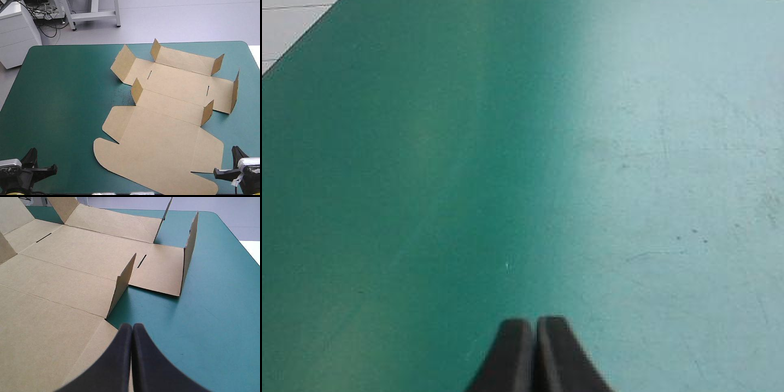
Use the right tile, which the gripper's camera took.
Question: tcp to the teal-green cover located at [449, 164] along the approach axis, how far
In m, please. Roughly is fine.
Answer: About 0.30 metres.

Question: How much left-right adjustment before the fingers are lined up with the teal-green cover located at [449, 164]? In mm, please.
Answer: Left: 55 millimetres.

